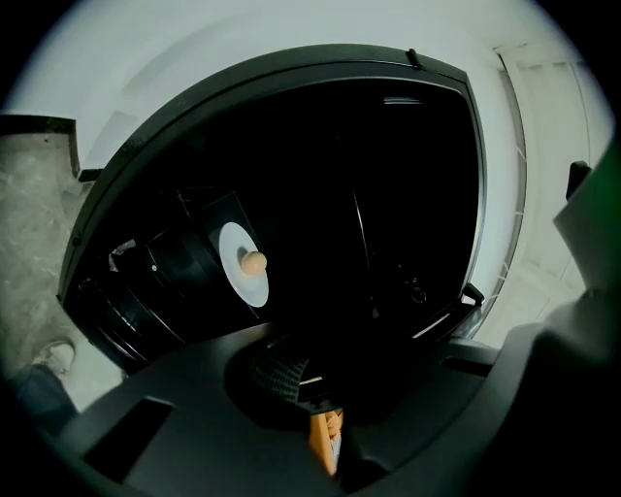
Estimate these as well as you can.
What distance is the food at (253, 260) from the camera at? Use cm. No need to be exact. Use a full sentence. The camera is separated from the food at (253, 260) by 23 cm.
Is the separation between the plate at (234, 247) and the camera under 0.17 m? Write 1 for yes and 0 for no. 0
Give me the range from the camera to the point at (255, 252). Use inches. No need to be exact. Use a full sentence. Looking through the camera, the point at (255, 252) is about 9 in away.
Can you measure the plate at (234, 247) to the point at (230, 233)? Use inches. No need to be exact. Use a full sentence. Measured point to point, the plate at (234, 247) and the point at (230, 233) are 1 in apart.
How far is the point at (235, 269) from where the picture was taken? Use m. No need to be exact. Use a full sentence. The depth of the point at (235, 269) is 0.21 m.
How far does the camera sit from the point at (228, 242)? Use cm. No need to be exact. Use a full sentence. The z-distance from the camera to the point at (228, 242) is 21 cm.
